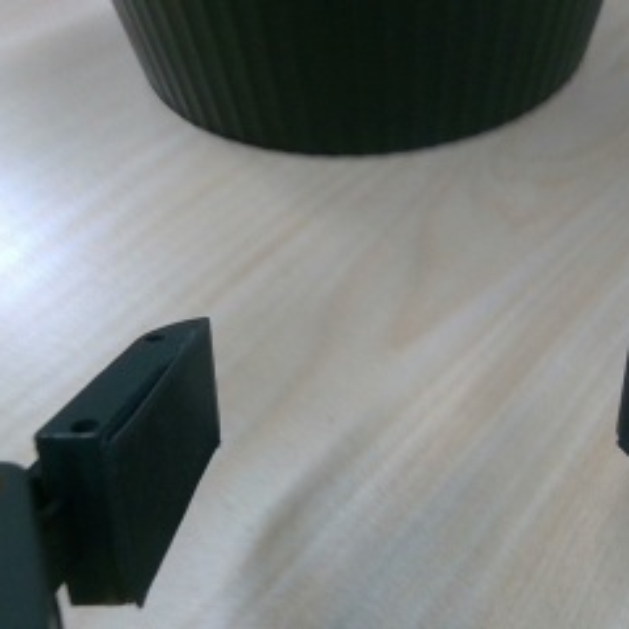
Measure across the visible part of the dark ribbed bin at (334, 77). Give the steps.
Actual size ≈ 15.5 cm
Opposite edges: (150, 77), (567, 77)
Apparent size = 567 - 150 = 417 px
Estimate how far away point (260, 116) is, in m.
0.191
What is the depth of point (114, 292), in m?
0.167
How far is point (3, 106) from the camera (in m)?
0.228
